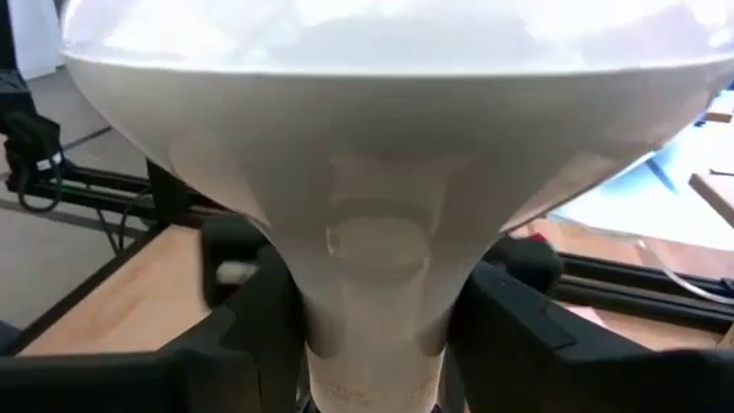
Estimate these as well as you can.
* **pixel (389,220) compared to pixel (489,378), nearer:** Pixel (389,220)
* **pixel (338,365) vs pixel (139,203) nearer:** Pixel (338,365)
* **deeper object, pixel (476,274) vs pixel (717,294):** Pixel (717,294)
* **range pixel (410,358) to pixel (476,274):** 2.2 cm
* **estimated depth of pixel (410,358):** 8.2 cm
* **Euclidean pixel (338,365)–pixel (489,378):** 2.8 cm
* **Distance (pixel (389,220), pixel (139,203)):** 61.7 cm
